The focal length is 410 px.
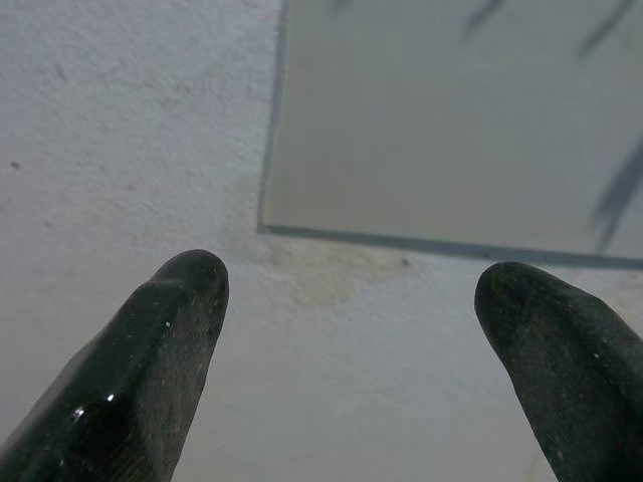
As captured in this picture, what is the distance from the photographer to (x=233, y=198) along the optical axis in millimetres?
240

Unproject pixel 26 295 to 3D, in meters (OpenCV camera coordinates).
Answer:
(-0.185, 0.035, 0.252)

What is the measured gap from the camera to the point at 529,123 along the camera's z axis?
24.0cm

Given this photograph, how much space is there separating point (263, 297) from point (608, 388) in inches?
9.00

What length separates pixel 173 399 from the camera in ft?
0.227

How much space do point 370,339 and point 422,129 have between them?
0.155m

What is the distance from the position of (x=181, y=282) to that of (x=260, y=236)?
0.572 ft

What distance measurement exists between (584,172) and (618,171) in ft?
0.080

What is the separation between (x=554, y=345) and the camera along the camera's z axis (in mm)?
73

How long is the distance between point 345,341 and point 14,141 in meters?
0.234

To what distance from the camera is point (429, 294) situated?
290mm

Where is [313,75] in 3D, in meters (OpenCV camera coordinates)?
(-0.006, -0.086, 0.216)

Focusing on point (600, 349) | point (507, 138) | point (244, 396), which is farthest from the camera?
point (244, 396)

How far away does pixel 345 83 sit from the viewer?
0.219 metres

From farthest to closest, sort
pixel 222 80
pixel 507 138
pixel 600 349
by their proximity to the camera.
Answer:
1. pixel 507 138
2. pixel 222 80
3. pixel 600 349

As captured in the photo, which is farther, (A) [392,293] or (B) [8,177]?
(A) [392,293]

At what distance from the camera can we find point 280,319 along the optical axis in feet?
0.928

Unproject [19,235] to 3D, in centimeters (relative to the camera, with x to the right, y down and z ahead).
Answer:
(-17.6, -0.2, 23.4)

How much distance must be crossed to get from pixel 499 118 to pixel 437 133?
1.48 inches

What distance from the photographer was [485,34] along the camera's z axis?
0.709ft

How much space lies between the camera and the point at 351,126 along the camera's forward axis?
0.229 metres

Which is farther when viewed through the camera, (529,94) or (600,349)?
(529,94)

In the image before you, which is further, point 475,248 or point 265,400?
point 265,400
